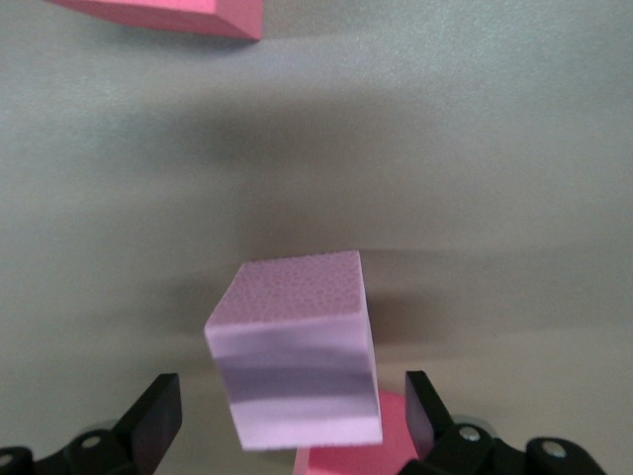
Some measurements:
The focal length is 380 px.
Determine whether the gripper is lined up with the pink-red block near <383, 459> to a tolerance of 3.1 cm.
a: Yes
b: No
b
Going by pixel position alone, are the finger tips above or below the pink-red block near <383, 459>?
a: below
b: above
b
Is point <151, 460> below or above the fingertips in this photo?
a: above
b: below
b
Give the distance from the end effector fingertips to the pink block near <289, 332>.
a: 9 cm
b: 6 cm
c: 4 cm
c
